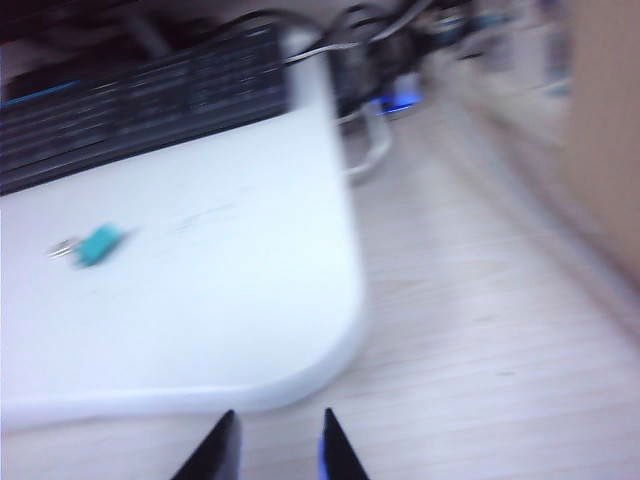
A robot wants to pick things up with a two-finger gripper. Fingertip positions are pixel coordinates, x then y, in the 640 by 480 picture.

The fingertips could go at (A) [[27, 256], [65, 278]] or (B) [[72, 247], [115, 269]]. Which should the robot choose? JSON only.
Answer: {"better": "B", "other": "misses"}

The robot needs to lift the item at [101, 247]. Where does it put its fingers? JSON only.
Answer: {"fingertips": [[64, 279], [134, 223]]}

